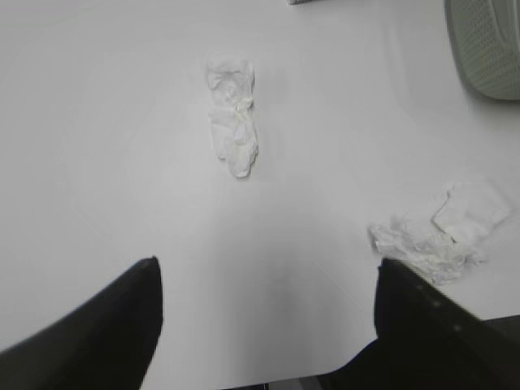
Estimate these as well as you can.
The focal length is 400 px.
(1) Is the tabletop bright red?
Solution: No, it's white
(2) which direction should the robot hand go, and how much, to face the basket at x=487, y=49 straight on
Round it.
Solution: right: 17 cm, up: 6 cm
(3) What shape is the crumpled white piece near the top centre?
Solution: It is a long, narrow, uneven strip.
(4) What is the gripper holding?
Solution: Nothing, it's empty
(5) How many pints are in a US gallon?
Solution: There are eight pints in a US gallon.
